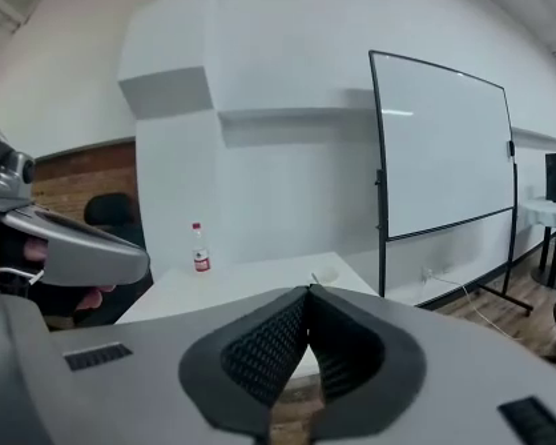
**Say the depth of pixel (x=237, y=35). [cm] No need to be exact. Return JSON.**
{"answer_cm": 74}

**Give the 3D distance separating pixel (x=409, y=327) and pixel (x=407, y=52). [cm] No need to be exact. Return JSON.**
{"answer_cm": 143}

**Roughly how far is pixel (x=310, y=35) from pixel (x=237, y=35) in the actual scene in cm? No need to be exact. Return JSON.**
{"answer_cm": 38}

**Tell me which of pixel (x=409, y=327) and pixel (x=310, y=35) is more distant from the lens. Return JSON.**
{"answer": "pixel (x=310, y=35)"}

**Please determine whether pixel (x=315, y=231) is closer to the camera than pixel (x=383, y=328). Return JSON.**
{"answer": false}

**What distance separates pixel (x=218, y=153) from the camera in cm? No need to be exact. Return JSON.**
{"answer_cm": 88}

**Please tell me the depth of pixel (x=407, y=52) as seen from the camera. [cm] No need to be exact. Return JSON.**
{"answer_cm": 77}

**Pixel (x=218, y=153) to pixel (x=315, y=231), how far in cm? No need to be exact. Return JSON.**
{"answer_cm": 65}

